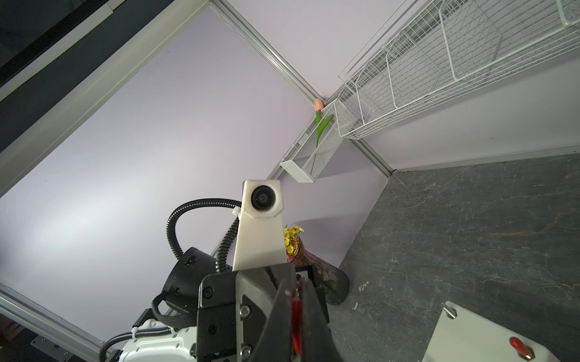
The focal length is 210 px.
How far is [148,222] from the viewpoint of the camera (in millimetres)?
662

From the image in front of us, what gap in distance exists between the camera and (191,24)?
2.355 ft

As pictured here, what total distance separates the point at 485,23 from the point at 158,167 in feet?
2.818

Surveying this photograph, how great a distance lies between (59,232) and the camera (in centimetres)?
60.5

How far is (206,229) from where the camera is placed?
69.6cm

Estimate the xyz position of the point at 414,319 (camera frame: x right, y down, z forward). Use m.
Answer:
(0.266, 0.275, 0.442)

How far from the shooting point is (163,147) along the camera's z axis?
2.231ft

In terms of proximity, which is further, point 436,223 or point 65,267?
point 65,267

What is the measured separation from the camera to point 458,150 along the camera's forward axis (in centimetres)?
59.2

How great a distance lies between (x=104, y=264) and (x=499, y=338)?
0.890m

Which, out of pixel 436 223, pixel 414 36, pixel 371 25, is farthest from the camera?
pixel 436 223

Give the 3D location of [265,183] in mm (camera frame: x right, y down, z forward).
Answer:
(-18, 1, 161)

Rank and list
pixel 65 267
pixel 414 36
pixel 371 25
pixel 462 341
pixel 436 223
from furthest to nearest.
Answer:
pixel 65 267
pixel 436 223
pixel 371 25
pixel 414 36
pixel 462 341

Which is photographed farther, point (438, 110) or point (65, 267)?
point (65, 267)

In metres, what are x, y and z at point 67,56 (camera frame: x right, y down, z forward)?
(-1.680, -0.876, 1.573)

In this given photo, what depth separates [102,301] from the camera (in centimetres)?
62.6

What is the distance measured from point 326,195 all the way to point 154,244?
60.4 cm

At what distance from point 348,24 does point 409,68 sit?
0.184 meters

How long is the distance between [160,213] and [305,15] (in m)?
0.711

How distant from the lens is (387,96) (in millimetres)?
590

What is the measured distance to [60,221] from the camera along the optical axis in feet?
1.989

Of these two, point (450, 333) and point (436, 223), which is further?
point (436, 223)

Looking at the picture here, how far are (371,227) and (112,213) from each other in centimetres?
84.0
